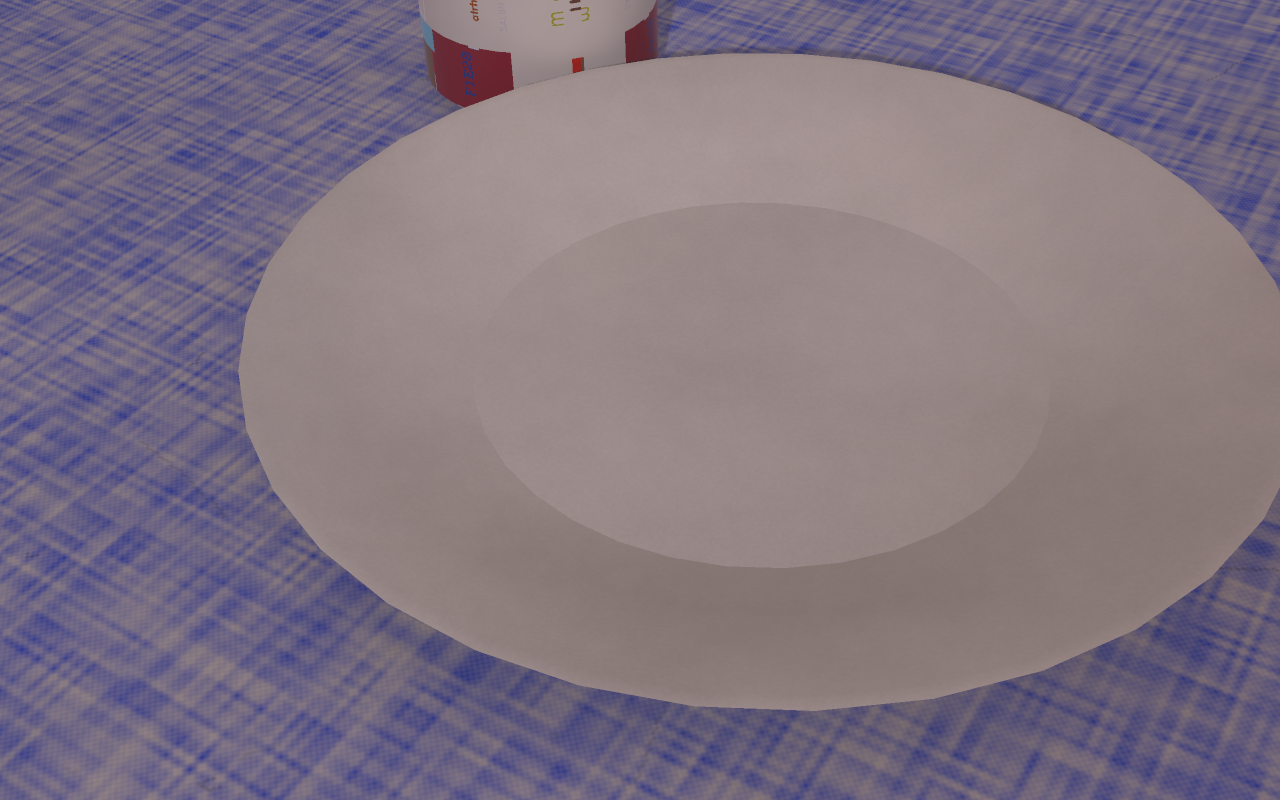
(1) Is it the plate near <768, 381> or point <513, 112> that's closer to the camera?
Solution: the plate near <768, 381>
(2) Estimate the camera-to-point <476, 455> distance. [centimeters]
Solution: 31.6 cm
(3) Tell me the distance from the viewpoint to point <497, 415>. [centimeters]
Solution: 32.9 cm
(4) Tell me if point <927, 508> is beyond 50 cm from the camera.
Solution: no
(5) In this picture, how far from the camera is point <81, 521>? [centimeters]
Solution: 31.3 cm
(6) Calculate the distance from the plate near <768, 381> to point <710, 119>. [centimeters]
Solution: 9.7 cm
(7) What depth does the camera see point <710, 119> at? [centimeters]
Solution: 40.2 cm
